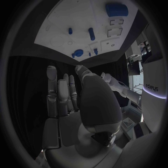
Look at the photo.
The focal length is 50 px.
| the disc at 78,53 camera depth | 0.267 m |
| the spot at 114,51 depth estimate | 0.324 m |
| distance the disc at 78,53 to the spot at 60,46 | 0.112 m |
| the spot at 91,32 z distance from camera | 0.122 m |
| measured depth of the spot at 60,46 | 0.187 m |
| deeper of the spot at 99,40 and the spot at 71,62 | the spot at 71,62 |
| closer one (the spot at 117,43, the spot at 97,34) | the spot at 97,34 |
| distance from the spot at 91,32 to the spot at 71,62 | 0.325 m |
